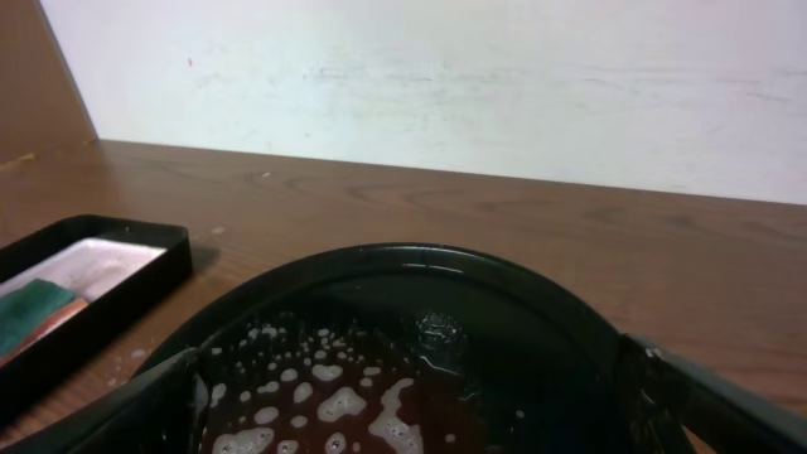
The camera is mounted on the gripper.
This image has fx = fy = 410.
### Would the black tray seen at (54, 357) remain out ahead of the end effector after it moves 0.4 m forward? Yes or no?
no

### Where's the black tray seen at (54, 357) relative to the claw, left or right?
Left, that's it.

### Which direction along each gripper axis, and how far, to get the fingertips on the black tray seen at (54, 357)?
The gripper should go 0.263 m left, 0.148 m down and 0.165 m forward.

